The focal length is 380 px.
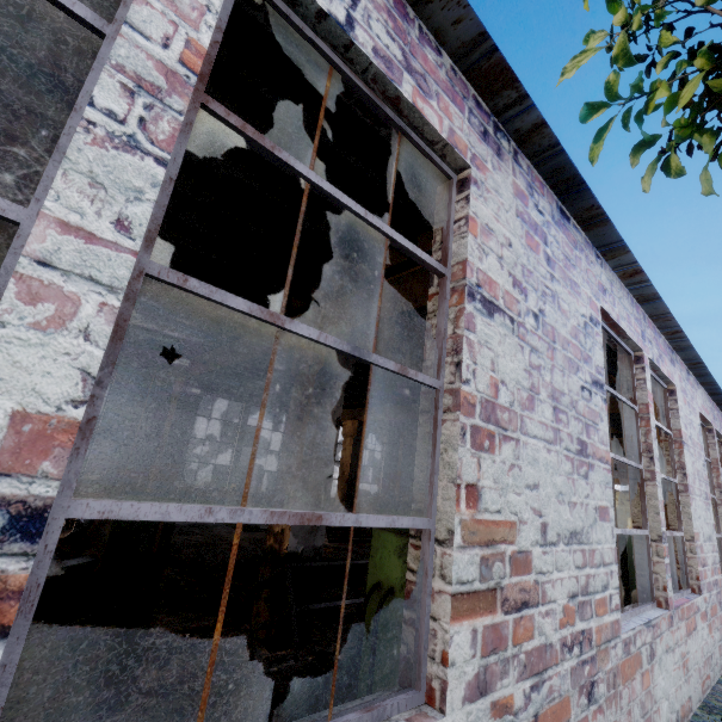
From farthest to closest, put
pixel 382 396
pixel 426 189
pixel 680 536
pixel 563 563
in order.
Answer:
pixel 382 396 > pixel 680 536 > pixel 426 189 > pixel 563 563

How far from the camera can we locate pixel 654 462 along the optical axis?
4940 millimetres

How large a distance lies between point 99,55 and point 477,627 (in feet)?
9.70

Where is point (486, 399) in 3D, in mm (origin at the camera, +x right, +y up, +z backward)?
(782, -239, -2402)

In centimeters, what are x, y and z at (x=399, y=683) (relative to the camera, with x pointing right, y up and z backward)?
(20, -167, -199)

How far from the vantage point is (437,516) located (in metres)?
2.11

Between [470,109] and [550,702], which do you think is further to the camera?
[470,109]

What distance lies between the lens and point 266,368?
10.4 metres

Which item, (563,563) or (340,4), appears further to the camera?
(563,563)

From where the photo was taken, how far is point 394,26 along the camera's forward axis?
228 cm

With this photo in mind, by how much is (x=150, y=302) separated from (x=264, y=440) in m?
19.9

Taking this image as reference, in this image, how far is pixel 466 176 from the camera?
8.91 ft

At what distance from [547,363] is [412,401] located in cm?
905

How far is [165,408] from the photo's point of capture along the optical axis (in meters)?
12.4

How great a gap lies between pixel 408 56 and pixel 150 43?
65.8 inches

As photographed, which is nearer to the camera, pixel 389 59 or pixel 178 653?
pixel 389 59

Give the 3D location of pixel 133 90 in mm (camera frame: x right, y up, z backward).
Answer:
(-733, 870, -1212)

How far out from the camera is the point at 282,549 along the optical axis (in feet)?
15.4

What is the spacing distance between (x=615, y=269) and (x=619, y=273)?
15 cm

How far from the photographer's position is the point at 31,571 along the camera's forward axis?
992mm

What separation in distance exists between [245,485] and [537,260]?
11853 millimetres

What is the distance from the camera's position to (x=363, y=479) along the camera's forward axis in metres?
30.8

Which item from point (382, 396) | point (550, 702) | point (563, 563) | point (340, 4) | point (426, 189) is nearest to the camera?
point (340, 4)
